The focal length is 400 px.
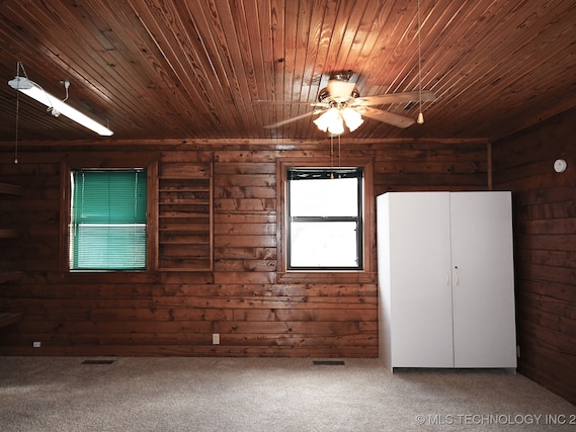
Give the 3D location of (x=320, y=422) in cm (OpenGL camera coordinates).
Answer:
(24, -156, -301)

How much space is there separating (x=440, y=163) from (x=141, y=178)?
11.6 feet

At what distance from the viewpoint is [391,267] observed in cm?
411

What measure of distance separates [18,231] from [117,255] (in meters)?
1.16

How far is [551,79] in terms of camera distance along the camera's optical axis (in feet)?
9.66

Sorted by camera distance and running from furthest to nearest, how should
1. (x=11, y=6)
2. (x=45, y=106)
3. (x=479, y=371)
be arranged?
1. (x=479, y=371)
2. (x=45, y=106)
3. (x=11, y=6)

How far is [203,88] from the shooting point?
9.86ft

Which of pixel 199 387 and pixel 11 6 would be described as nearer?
pixel 11 6

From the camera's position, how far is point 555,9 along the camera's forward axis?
201 cm

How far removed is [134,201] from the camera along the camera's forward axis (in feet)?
15.2

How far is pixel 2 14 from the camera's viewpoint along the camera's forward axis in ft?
6.52

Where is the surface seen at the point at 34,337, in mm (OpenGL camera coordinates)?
(-2935, -1408, -4505)

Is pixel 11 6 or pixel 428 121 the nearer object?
pixel 11 6

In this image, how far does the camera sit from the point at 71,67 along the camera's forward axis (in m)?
2.60

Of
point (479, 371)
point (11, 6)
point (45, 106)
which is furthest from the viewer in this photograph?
point (479, 371)

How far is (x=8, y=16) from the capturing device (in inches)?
78.9

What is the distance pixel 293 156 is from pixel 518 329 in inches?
119

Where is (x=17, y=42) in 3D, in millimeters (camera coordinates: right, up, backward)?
(-1574, 1008, -2259)

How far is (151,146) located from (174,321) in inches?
81.5

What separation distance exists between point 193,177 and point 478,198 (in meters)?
3.10

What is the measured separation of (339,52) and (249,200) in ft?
8.16

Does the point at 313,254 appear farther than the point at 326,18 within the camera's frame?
Yes

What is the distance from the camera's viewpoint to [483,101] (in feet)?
11.2
